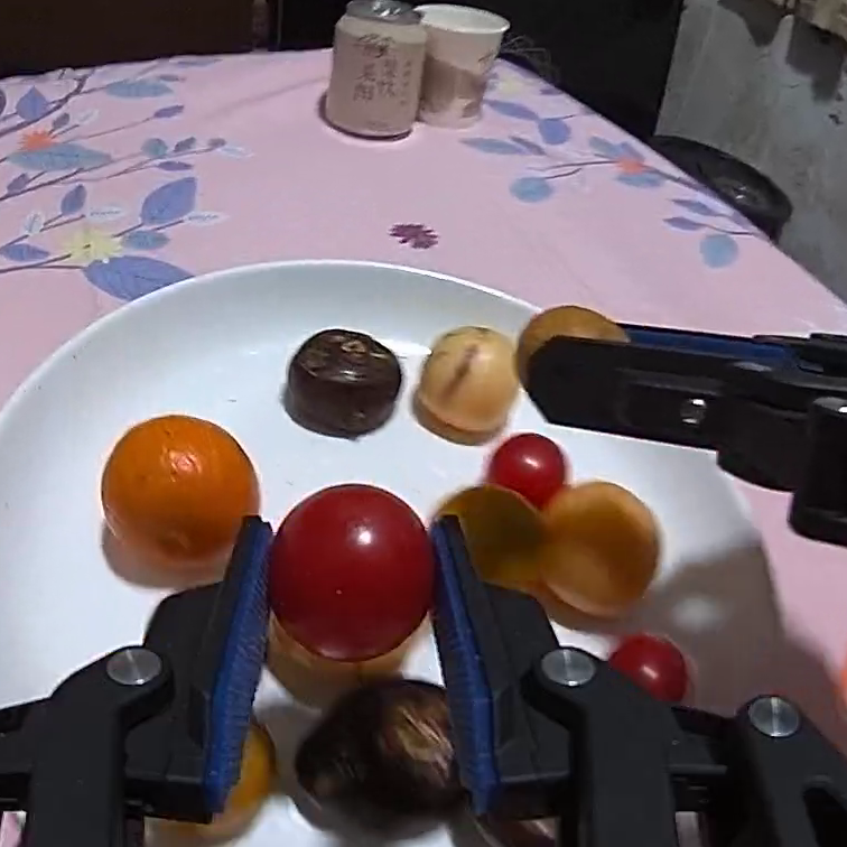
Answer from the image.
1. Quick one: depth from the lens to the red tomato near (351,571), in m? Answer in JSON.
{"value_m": 0.10}
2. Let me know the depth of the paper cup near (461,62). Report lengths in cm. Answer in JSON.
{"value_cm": 46}
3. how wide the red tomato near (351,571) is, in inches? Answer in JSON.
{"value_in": 1}
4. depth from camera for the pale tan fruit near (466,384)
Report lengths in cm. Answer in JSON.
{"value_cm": 24}
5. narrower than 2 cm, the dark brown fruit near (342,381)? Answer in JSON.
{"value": false}
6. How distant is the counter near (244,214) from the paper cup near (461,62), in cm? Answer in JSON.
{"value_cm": 21}
